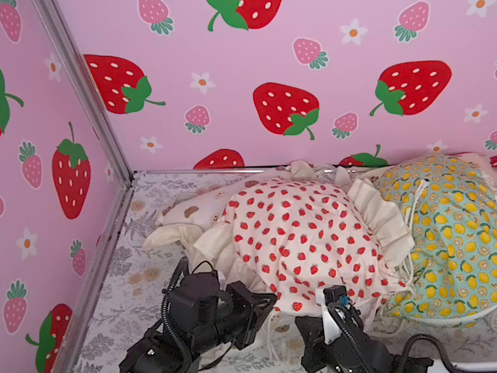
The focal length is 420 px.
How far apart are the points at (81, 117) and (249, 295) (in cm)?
69.4
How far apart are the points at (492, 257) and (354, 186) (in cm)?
35.8
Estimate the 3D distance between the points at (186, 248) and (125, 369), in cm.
50.4
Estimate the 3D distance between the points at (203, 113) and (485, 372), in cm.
91.5
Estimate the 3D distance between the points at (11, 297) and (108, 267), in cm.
26.3
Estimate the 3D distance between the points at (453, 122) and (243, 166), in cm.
62.2
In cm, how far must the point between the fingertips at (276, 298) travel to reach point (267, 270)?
5.8
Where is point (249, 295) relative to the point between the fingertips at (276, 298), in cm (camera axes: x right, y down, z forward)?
-4.5, -1.3, -3.7
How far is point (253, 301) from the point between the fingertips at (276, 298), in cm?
10.5
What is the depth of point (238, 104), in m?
1.118
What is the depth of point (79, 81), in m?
0.997
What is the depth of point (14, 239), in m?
0.810
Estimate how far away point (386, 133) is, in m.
1.197
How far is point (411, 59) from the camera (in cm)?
101.2
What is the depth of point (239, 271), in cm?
85.4
